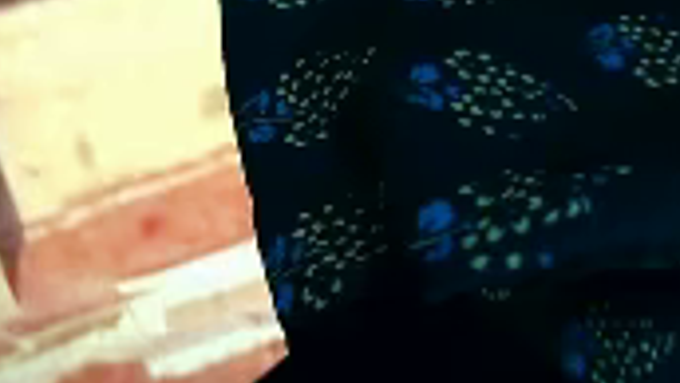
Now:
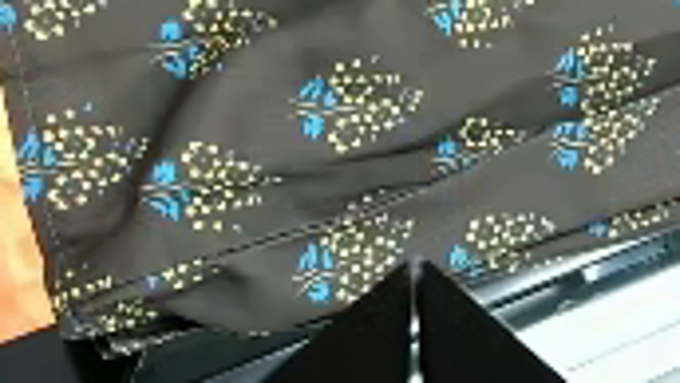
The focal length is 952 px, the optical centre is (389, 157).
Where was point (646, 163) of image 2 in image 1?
out of view
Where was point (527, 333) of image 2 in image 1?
out of view
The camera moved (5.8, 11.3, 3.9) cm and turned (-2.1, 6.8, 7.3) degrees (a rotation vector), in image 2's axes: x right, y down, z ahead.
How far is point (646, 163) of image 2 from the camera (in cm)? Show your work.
Match in image 1: out of view, so can't triangulate
Depth ≈ 30.7 cm
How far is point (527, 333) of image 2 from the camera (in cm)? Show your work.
Match in image 1: out of view, so can't triangulate
Depth ≈ 31.7 cm
